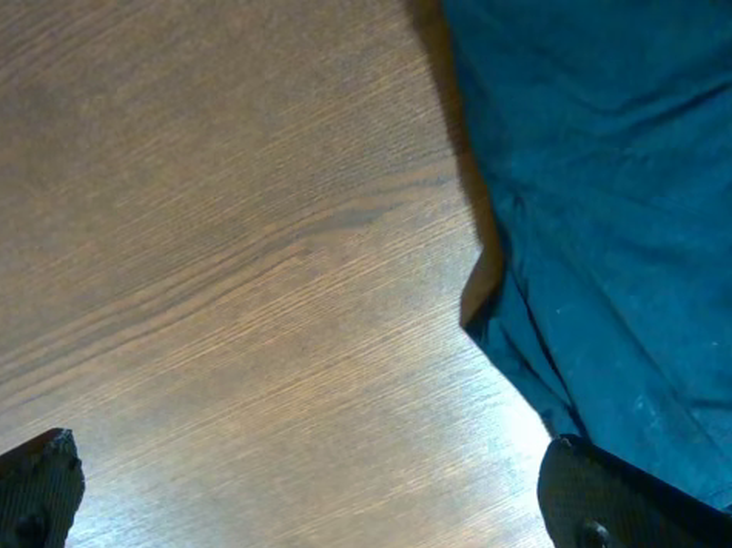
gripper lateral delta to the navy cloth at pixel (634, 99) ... 17 cm right
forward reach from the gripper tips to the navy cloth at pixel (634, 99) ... 21 cm
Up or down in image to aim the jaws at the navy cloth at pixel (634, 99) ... Up
